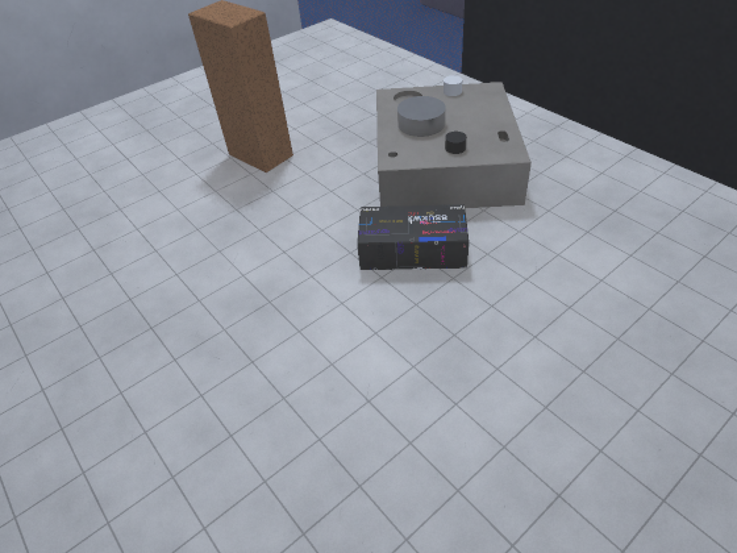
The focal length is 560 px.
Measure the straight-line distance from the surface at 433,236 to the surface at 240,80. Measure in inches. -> 8
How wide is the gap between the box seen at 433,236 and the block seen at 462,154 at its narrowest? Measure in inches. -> 1
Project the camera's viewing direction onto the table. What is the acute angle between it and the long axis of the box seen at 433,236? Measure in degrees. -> 83
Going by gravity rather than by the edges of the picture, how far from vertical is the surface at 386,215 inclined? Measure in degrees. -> 90
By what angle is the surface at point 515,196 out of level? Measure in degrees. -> 90
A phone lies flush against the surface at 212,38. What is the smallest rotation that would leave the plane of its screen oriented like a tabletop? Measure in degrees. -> 90
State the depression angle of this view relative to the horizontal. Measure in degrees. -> 45
